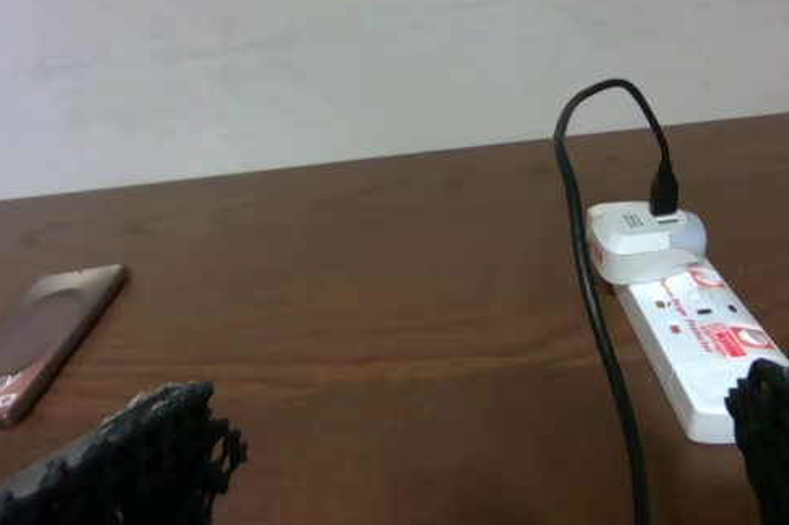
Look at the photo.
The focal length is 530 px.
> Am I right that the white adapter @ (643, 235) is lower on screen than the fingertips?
no
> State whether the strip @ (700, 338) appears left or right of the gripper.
right
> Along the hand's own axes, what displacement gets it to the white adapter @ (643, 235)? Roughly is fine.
right by 0.11 m; down by 0.07 m; forward by 0.23 m
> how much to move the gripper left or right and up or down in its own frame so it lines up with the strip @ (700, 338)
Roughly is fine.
right by 0.13 m; down by 0.11 m
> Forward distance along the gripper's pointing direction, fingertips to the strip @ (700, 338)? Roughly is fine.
around 0.17 m
